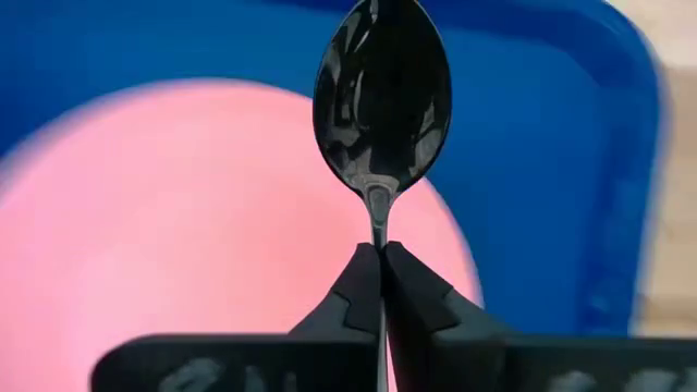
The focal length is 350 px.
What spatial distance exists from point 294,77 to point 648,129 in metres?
0.18

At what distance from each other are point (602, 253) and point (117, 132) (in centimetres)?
25.7

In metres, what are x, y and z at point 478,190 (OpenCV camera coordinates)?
(0.067, -0.003, 0.182)

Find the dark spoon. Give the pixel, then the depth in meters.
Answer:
(381, 98), 0.094 meters

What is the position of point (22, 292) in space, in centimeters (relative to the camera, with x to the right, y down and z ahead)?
(-15.7, 4.7, 16.9)

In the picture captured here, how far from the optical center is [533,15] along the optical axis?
0.17 metres

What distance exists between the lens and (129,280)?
175mm

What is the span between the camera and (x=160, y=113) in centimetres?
17.2

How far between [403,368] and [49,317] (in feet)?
0.61

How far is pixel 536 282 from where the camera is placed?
186 millimetres

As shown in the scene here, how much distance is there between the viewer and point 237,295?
18.0cm

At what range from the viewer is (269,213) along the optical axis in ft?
0.58

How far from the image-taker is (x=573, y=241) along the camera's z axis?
0.19 metres

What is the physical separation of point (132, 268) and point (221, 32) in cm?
12.5

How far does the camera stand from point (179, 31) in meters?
0.17
